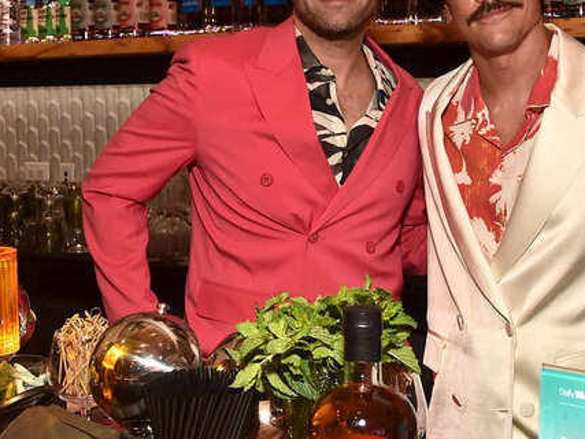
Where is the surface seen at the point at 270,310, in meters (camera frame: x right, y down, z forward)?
(-0.03, 0.11, 1.35)

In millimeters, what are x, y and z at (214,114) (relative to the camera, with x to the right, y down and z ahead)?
(-171, -232, 2526)

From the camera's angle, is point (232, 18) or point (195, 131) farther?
point (232, 18)

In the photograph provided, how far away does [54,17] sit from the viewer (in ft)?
14.4

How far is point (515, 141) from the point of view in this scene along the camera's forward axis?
2190 millimetres

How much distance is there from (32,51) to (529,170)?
2.68 m

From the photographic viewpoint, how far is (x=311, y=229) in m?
2.49

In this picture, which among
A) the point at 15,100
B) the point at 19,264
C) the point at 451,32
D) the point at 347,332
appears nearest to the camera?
the point at 347,332

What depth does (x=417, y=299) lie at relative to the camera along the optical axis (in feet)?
10.7

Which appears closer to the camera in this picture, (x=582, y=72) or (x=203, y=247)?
(x=582, y=72)

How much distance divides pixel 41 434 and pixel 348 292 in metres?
0.40

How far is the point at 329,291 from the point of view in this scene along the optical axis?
2.47m

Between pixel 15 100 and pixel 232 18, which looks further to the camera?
pixel 15 100

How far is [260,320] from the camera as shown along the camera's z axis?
132 centimetres

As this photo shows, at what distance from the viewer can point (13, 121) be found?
500cm

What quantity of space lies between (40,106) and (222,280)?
2577mm

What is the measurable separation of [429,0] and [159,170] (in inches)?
28.4

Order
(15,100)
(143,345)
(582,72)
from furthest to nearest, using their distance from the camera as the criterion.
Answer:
(15,100) → (582,72) → (143,345)

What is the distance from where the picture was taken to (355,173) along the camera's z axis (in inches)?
97.2

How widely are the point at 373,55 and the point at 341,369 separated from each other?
1524 mm

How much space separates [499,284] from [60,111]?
3.11 metres

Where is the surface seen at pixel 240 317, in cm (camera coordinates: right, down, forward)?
(-12, 22, 252)

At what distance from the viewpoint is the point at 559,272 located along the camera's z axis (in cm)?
203
